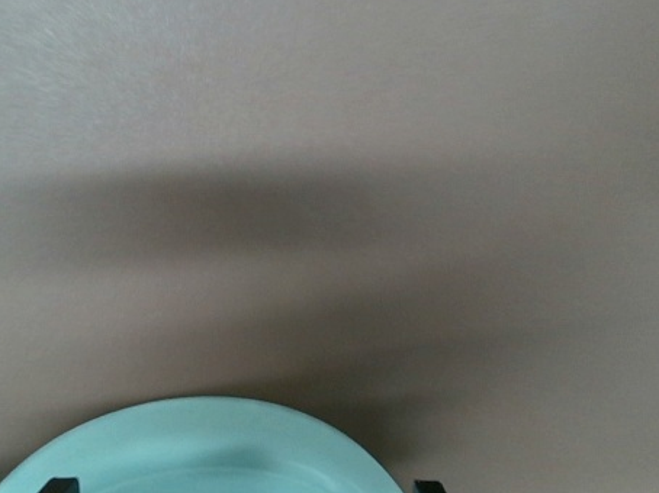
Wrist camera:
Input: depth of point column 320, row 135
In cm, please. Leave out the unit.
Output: 18.9
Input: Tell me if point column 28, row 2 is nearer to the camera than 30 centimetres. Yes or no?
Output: Yes
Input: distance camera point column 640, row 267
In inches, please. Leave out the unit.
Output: 9.6
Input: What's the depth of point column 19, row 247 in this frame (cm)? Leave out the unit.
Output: 16.5
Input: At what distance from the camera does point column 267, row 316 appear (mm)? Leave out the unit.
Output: 198
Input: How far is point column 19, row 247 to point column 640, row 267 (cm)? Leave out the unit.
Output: 23.7
